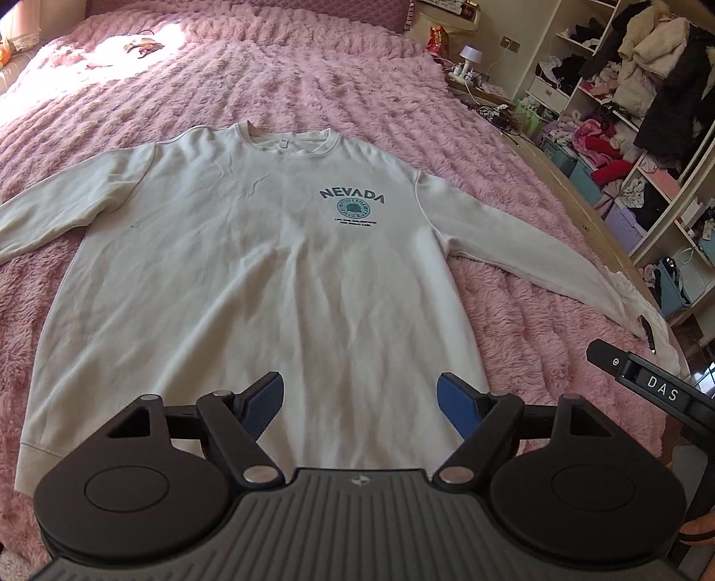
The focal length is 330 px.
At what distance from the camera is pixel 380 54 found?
126.1 centimetres

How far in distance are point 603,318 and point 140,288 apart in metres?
0.644

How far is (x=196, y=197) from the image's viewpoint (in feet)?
1.284

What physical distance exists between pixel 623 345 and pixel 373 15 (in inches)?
79.93

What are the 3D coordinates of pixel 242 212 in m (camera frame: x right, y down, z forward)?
(-0.147, -0.110, 0.397)

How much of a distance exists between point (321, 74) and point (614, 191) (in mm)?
1803

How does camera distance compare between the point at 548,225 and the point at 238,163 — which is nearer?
the point at 238,163

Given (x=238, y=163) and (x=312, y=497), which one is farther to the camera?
(x=238, y=163)

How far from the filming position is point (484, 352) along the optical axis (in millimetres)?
366

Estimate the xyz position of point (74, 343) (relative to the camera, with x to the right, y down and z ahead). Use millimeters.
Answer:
(-274, 42, 234)

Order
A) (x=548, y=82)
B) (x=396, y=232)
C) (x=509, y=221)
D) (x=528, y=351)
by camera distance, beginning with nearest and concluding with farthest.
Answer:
(x=528, y=351)
(x=396, y=232)
(x=509, y=221)
(x=548, y=82)

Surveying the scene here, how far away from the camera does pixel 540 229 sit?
56.3cm

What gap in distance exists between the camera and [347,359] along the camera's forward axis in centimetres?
32.0

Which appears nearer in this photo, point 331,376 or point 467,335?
point 331,376

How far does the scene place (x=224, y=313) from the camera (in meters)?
0.305

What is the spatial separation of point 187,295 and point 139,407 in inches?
10.12

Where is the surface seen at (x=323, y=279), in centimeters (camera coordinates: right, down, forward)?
(-3.9, -2.2, 36.8)

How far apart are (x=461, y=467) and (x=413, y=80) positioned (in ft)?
4.553

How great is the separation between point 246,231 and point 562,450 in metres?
0.384

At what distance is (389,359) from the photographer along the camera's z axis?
333 millimetres

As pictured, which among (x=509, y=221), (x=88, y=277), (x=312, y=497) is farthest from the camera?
(x=509, y=221)

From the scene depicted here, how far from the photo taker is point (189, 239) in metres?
0.350

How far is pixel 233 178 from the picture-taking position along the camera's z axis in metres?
0.433
